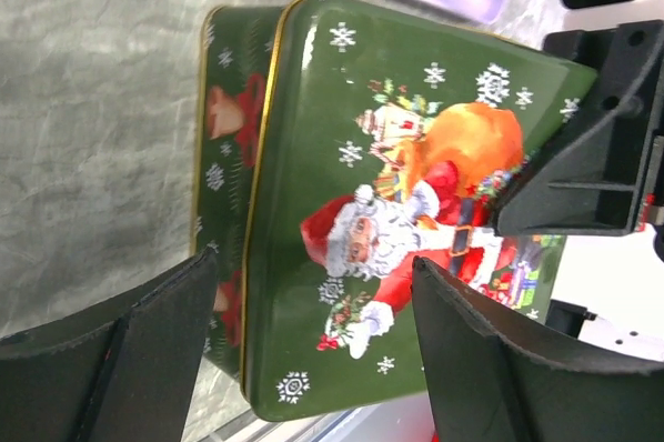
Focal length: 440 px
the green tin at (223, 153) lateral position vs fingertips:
Left by 3.6 centimetres
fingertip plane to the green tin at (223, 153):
4.2 centimetres
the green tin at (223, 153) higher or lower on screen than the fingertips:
Higher
